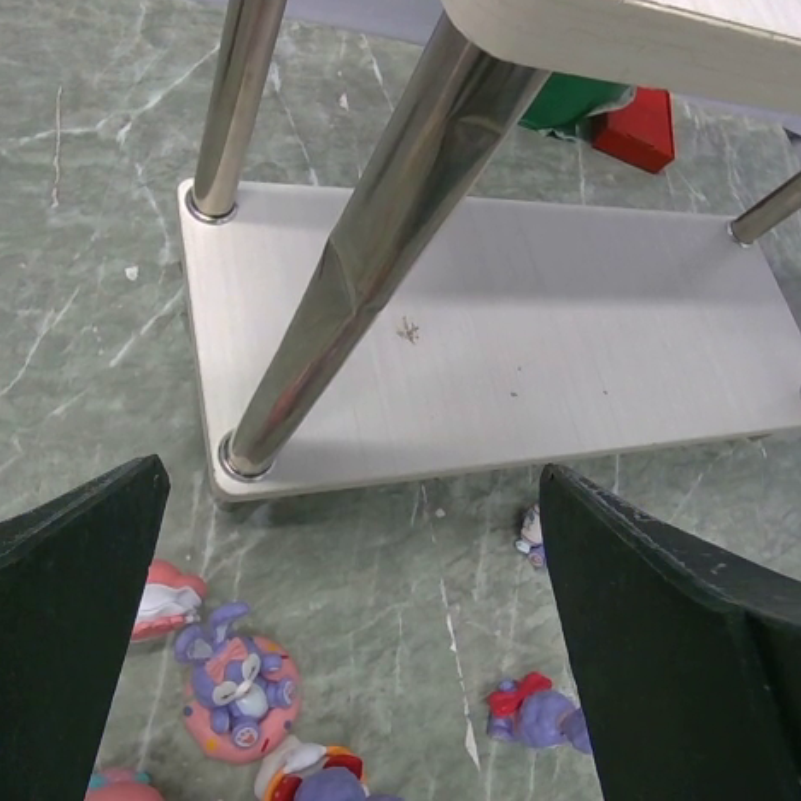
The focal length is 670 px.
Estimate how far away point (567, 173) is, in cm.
63.9
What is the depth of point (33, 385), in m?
0.388
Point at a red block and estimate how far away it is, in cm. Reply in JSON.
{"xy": [634, 134], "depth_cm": 65.6}
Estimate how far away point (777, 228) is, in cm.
73.5
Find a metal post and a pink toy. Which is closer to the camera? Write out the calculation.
Metal post: pixel (467, 96), depth ≈ 13.4 cm
Pink toy: pixel (243, 706), depth ≈ 33.6 cm
Compare the depths: 13.4 < 33.6
Answer: metal post
